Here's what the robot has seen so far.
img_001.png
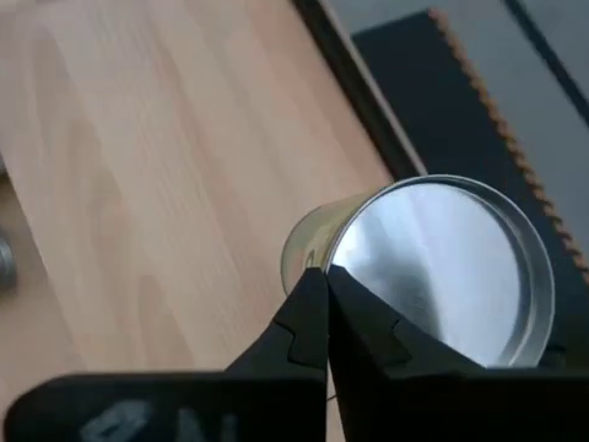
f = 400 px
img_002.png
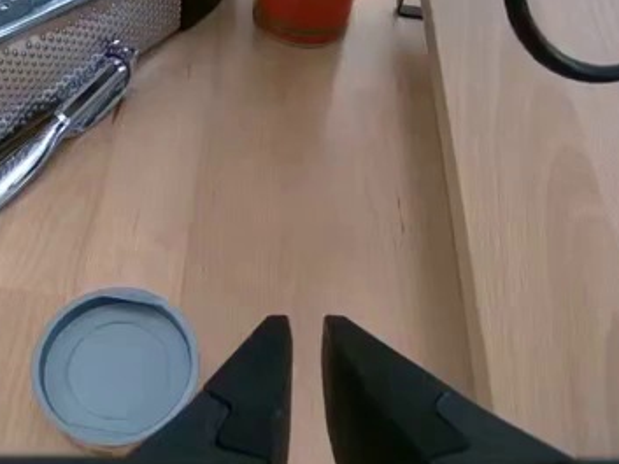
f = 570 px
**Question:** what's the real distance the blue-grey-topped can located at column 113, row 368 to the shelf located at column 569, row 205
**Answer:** approximately 22.0 centimeters

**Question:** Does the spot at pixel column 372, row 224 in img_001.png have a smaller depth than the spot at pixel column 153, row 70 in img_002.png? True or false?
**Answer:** true

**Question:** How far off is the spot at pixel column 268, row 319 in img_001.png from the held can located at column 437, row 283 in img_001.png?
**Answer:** approximately 20.9 centimeters

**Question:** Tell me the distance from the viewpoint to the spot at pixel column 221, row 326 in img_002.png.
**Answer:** approximately 26.6 centimeters

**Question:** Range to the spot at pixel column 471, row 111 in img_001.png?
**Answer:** approximately 113.1 centimeters

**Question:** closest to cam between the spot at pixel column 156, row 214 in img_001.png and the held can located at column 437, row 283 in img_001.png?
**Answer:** the held can located at column 437, row 283 in img_001.png

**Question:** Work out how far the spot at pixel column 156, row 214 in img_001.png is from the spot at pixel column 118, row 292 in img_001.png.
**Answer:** approximately 6.5 centimeters

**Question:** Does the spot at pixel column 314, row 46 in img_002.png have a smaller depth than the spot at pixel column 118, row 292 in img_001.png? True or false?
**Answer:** false

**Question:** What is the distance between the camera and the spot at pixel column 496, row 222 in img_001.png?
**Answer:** approximately 12.2 centimeters

